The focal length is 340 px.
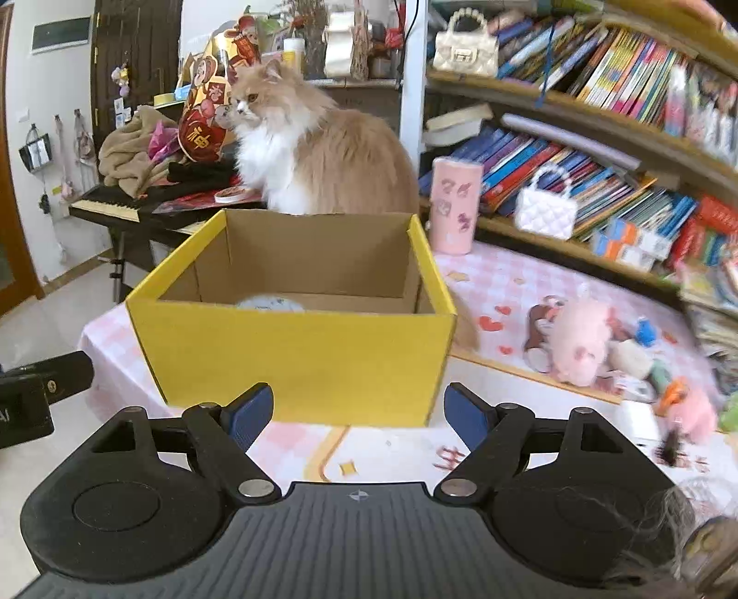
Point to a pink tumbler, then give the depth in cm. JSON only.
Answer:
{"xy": [455, 205], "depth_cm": 54.3}

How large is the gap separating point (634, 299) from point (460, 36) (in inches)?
23.79

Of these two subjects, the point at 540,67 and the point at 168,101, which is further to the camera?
the point at 168,101

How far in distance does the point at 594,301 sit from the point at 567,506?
14.64 inches

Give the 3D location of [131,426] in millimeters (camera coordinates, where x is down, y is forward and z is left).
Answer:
(32, 72, 58)

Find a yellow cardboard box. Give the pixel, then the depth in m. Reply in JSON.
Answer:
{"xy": [295, 360], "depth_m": 0.237}

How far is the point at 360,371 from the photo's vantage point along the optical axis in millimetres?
241

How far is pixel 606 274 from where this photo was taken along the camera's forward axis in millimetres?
581

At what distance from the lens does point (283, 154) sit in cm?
49.6

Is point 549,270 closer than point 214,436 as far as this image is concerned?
No

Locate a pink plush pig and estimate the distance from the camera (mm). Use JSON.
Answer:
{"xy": [584, 339], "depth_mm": 306}

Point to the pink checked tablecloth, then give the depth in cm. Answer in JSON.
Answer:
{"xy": [498, 281], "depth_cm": 51.8}

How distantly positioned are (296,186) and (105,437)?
490 millimetres

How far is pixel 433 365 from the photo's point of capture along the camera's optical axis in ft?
0.781

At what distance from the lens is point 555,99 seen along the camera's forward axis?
470 mm

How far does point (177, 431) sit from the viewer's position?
0.252 ft

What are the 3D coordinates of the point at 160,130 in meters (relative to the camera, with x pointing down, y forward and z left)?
(-0.578, 0.894, 0.644)

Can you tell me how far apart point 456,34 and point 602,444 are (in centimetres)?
71.1

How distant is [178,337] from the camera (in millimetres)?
231

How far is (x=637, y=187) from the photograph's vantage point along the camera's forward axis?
0.506 meters

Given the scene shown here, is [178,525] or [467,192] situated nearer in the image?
[178,525]
